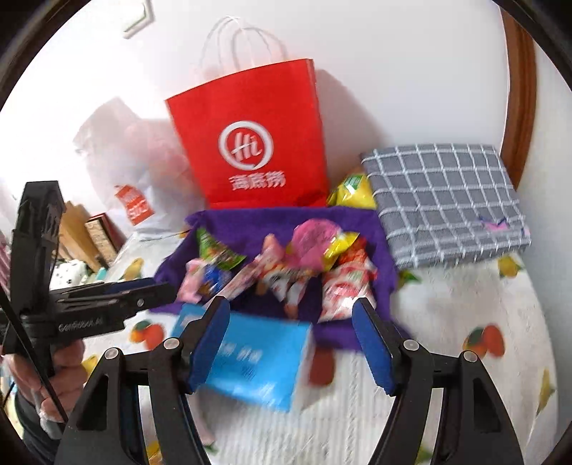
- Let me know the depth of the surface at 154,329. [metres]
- 0.28 m
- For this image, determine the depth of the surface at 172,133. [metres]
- 0.40 m
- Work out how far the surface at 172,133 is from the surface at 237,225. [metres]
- 0.27 m
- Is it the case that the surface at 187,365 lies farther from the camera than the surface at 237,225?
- no
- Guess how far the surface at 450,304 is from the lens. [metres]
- 0.23 m
